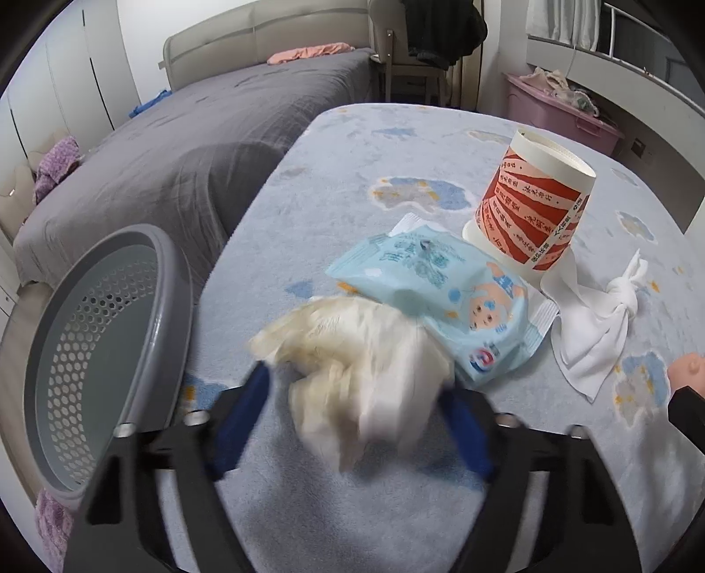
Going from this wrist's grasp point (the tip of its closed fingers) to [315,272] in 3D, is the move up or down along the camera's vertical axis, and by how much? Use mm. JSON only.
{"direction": "up", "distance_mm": 49}

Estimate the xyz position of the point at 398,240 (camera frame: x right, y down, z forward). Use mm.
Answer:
(24, -29, 139)

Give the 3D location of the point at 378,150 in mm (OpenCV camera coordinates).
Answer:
(27, -157, 263)

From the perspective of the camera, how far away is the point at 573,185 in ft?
0.296

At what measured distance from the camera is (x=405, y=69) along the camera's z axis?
3.430ft

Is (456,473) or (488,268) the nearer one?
(456,473)

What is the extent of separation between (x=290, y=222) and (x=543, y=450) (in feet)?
0.670

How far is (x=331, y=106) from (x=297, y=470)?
582 millimetres

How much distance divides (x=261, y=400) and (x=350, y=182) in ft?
0.640

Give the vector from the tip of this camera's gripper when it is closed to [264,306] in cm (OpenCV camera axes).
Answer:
(-5.3, -2.8, 2.4)

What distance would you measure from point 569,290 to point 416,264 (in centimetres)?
10.4

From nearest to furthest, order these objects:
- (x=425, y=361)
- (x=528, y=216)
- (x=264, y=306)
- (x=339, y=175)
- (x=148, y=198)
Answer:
(x=425, y=361), (x=528, y=216), (x=264, y=306), (x=339, y=175), (x=148, y=198)

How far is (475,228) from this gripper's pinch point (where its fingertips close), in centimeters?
11.0

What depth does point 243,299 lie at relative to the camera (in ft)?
0.520

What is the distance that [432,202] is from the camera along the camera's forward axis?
202 millimetres

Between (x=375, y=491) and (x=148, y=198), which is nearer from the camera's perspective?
(x=375, y=491)

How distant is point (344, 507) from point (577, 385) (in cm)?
13.8

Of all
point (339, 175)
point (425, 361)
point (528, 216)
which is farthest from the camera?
point (339, 175)

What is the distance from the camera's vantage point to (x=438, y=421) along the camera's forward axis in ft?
0.364

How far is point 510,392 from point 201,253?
1.181ft

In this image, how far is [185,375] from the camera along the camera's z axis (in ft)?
0.425

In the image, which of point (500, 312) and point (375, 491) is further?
point (500, 312)

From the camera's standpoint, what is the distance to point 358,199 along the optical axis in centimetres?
20.9

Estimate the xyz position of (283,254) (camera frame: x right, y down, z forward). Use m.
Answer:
(-0.047, -0.028, 0.179)

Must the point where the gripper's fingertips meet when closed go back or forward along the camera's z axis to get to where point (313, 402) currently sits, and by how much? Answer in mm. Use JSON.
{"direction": "back", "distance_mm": 40}

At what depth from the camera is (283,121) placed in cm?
31.4

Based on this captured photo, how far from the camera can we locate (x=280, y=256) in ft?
0.583
